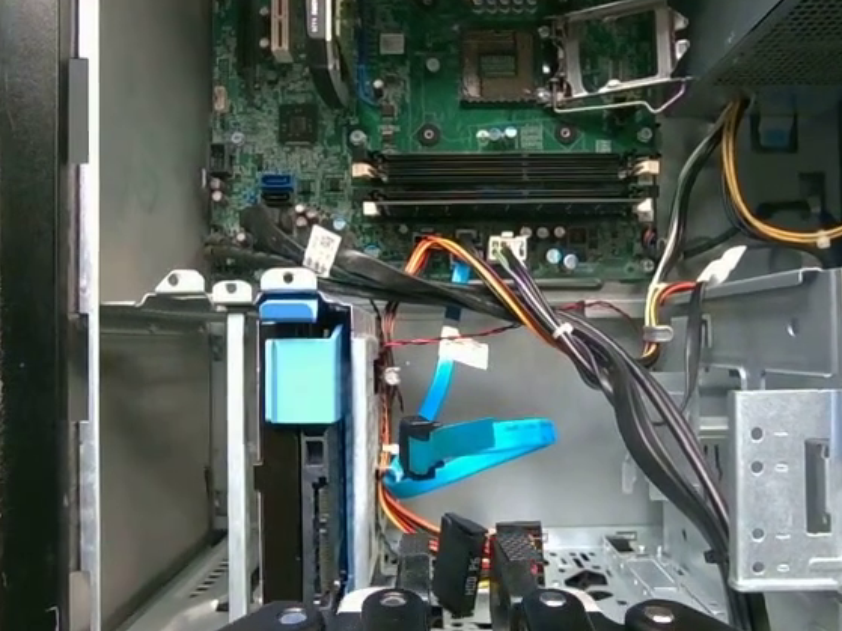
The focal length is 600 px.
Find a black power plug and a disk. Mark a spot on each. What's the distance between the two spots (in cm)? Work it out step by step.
Black power plug: pixel (458, 554), depth: about 16.4 cm
Disk: pixel (302, 490), depth: about 18.9 cm
Gap across the image: about 4.9 cm
Depth gap = 18.9 - 16.4 = 2.5 cm
Distance = sqrt(gap across the image^2 + depth gap^2) = sqrt(4.9^2 + 2.5^2) = 5.5 cm
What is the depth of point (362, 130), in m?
0.326
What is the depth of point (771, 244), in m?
0.288
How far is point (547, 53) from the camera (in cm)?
32.4
